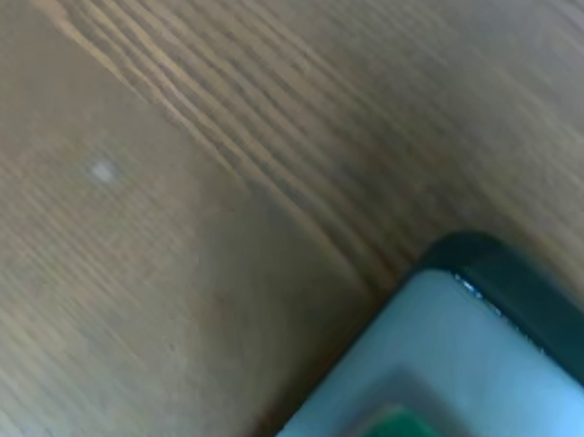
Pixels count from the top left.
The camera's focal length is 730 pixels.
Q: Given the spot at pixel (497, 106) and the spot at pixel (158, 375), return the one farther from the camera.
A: the spot at pixel (497, 106)
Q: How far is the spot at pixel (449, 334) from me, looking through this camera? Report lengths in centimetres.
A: 34.7 cm
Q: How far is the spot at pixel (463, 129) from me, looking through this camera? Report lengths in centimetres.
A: 38.5 cm
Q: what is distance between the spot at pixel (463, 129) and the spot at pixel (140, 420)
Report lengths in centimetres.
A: 21.2 cm
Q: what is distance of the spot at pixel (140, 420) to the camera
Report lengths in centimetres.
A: 30.6 cm
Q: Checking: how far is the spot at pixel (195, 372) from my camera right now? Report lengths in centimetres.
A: 31.8 cm
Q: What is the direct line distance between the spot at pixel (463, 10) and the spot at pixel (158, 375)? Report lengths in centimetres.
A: 24.6 cm
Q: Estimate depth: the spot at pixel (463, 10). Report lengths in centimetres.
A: 40.6 cm
